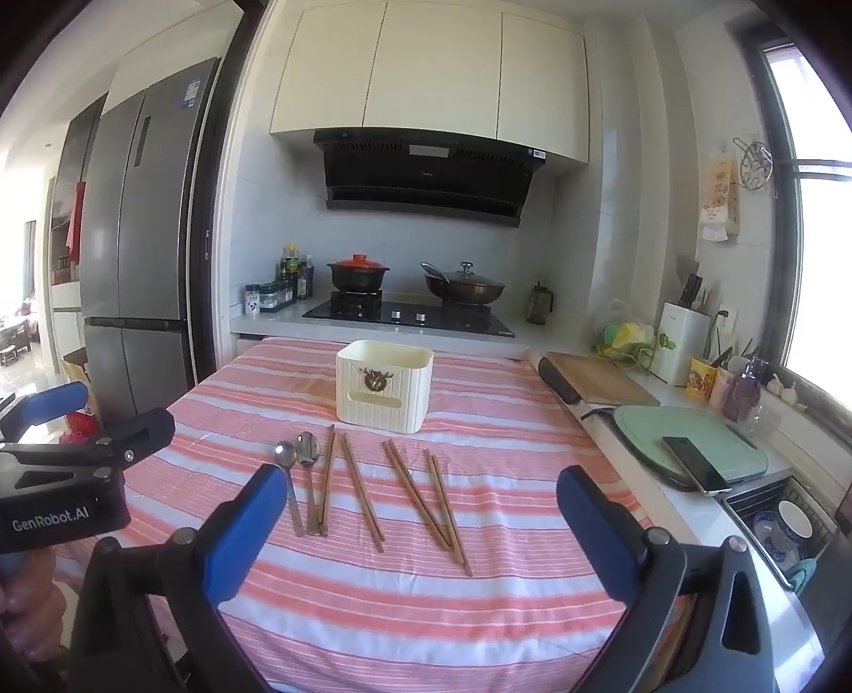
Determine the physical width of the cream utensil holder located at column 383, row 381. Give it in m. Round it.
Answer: The cream utensil holder located at column 383, row 381: about 0.17 m.
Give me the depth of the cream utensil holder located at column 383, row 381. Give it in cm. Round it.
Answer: Approximately 55 cm.
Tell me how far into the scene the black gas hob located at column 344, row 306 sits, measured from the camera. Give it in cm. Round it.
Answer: It's 123 cm away.
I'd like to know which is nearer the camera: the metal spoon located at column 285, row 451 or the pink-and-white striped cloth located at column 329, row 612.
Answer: The pink-and-white striped cloth, it seems.
